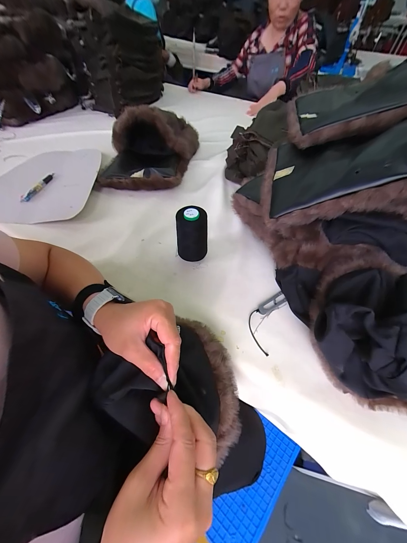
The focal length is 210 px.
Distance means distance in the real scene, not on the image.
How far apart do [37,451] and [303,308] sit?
38.5 cm

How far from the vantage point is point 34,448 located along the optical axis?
0.177m

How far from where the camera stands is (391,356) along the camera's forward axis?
23.1 centimetres

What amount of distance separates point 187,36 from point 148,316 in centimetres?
288.4

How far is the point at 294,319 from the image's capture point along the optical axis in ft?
1.308

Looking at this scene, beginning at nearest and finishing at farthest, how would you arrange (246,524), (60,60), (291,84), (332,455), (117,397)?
1. (117,397)
2. (332,455)
3. (246,524)
4. (60,60)
5. (291,84)

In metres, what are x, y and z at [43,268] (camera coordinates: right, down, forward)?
(-0.247, -0.005, 0.329)

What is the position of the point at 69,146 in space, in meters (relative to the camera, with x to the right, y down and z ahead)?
(-0.476, -0.443, 0.760)

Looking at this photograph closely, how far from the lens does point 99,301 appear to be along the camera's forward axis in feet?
0.883

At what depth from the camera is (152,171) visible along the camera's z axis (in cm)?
58.4

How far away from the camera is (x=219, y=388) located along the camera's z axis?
273mm

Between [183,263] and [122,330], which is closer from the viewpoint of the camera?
[122,330]

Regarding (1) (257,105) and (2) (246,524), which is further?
(1) (257,105)

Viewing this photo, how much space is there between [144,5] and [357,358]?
1964mm

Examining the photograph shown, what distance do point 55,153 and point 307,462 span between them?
60.63 inches

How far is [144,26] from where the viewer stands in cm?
85.1

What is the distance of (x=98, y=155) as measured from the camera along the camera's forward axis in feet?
2.316

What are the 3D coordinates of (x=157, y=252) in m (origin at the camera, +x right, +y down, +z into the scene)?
(-0.103, -0.043, 0.481)

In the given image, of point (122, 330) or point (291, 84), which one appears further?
point (291, 84)

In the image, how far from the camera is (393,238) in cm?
32.4

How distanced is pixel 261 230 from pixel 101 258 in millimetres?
351

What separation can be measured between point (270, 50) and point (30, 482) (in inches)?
69.21

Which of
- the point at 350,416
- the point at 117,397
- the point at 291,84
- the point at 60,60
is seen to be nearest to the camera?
the point at 117,397
